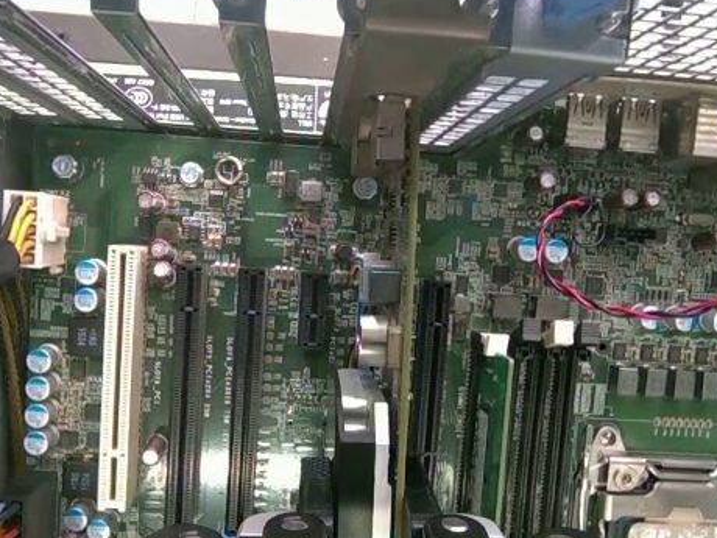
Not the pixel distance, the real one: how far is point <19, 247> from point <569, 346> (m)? about 0.176 m
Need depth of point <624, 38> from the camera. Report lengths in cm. about 10.5 cm
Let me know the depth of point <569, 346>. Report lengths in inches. about 8.2 in
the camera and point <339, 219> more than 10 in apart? no
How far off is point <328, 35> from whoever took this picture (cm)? about 10.6 cm
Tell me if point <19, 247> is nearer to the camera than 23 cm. yes
